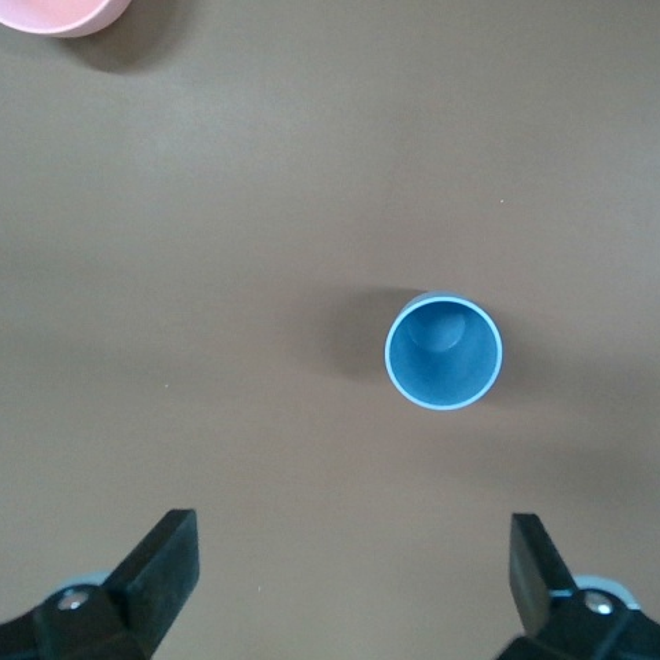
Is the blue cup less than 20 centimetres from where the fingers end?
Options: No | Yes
No

